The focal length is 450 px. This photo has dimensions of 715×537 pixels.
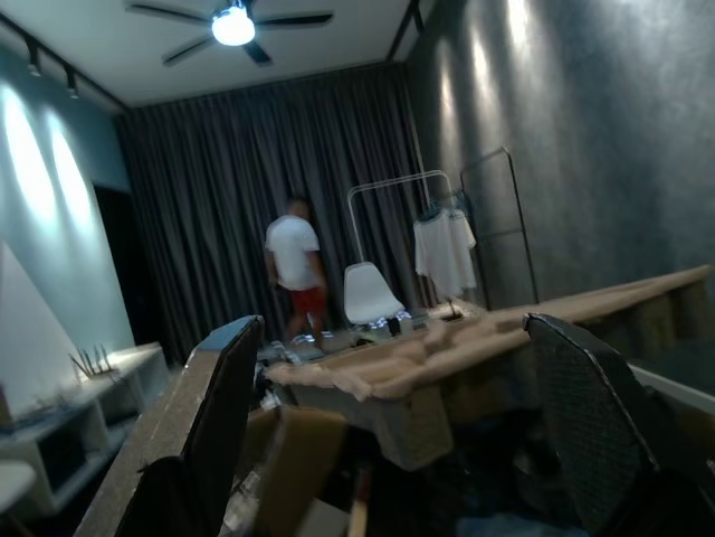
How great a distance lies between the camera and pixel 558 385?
94 mm

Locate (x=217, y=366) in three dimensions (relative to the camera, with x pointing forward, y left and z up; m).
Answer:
(0.087, 0.027, -0.020)

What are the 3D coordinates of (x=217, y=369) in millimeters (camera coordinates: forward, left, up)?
(86, 27, -20)

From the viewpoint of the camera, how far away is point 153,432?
0.252ft

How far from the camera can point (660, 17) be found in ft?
4.394

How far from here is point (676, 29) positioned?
4.265 ft

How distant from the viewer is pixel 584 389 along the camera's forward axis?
0.275 ft

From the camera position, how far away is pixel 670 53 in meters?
1.327

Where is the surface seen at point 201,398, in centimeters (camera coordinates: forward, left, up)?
(7.8, 2.7, -2.4)

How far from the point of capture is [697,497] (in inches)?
2.58

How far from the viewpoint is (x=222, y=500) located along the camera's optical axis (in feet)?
0.270

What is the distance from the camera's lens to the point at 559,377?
0.310 ft
